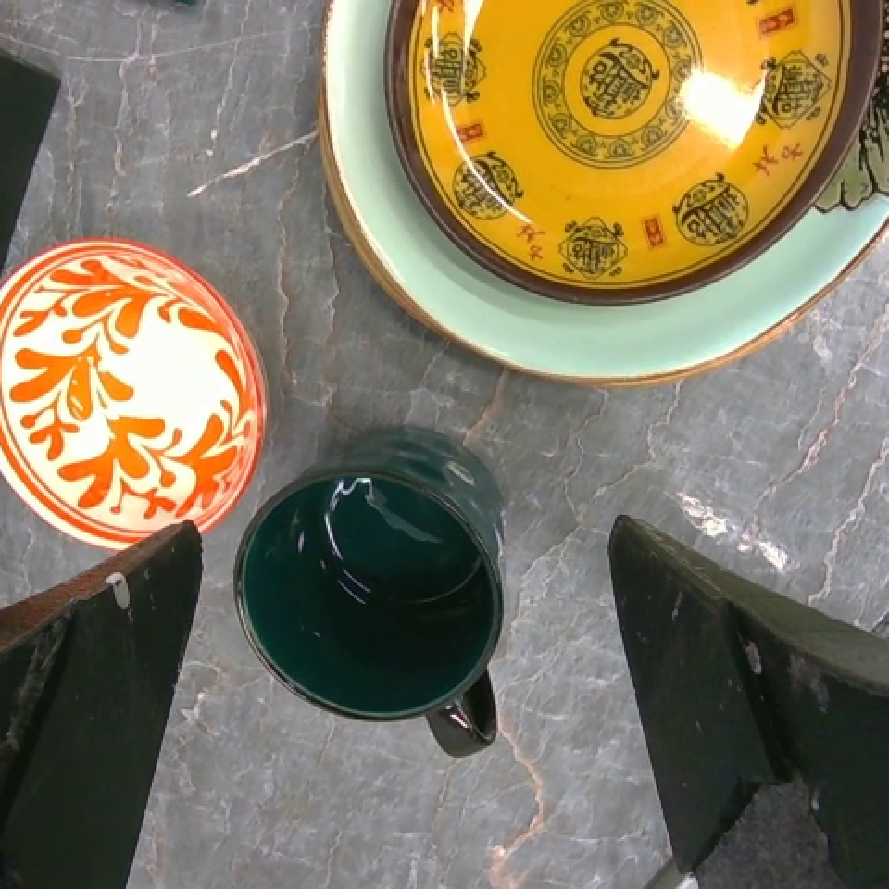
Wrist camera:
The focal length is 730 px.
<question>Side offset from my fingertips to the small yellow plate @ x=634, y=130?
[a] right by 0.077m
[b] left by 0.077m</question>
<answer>[a] right by 0.077m</answer>
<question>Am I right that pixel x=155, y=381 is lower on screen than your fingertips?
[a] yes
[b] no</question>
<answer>[b] no</answer>
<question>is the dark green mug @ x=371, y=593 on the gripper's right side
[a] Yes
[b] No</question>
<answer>[b] No</answer>
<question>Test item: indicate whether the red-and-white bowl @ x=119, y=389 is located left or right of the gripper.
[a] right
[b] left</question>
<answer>[b] left</answer>
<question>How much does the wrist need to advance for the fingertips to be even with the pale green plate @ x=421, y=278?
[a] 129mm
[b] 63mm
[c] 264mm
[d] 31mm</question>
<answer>[a] 129mm</answer>
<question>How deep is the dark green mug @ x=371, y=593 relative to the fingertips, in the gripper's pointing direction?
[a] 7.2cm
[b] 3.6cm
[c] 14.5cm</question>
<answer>[a] 7.2cm</answer>
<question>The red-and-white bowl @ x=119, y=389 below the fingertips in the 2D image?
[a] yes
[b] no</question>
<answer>[b] no</answer>
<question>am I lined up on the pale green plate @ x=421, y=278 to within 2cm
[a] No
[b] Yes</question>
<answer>[a] No</answer>
